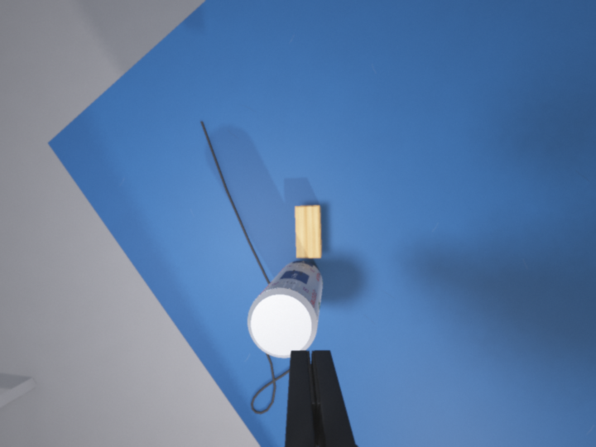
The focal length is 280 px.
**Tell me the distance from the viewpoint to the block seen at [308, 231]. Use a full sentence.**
Measured from the camera, the block seen at [308, 231] is 31 centimetres away.

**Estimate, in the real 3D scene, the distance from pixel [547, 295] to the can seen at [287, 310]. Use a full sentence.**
The estimated distance from the can seen at [287, 310] to pixel [547, 295] is 30 centimetres.

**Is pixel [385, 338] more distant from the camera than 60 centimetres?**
No.

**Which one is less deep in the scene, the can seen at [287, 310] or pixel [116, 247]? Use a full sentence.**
Out of the can seen at [287, 310] and pixel [116, 247], closest to the camera is the can seen at [287, 310].

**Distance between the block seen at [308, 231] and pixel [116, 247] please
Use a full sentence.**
Between the block seen at [308, 231] and pixel [116, 247], the distance is 139 centimetres.

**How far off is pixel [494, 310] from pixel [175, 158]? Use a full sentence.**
Pixel [494, 310] lies at a distance from pixel [175, 158] of about 42 centimetres.

